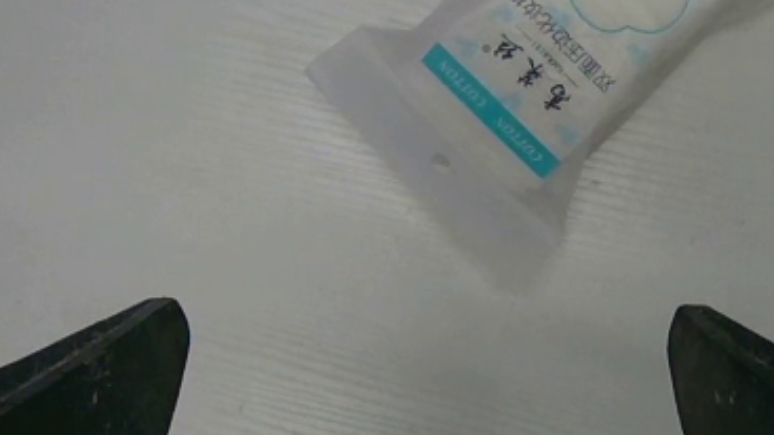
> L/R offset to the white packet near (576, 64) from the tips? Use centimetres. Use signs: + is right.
4.6
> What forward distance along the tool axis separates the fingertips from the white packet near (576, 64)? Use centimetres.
14.1
